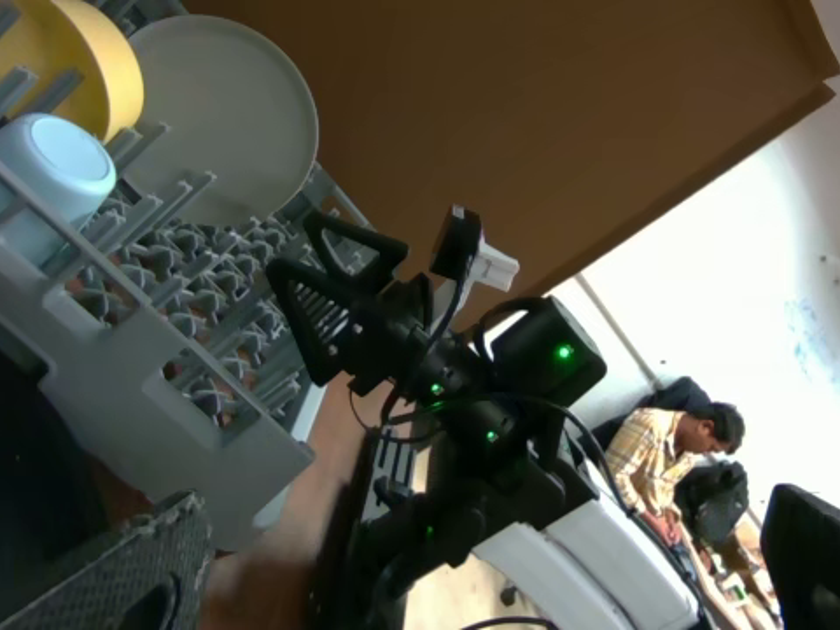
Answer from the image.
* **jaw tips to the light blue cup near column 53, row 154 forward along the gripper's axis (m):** 0.26
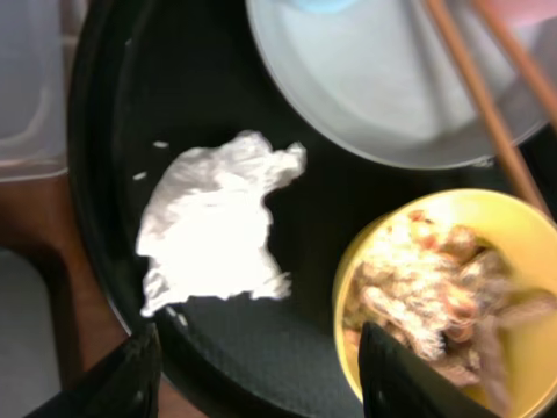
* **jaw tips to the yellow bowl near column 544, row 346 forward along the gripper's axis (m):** 0.07
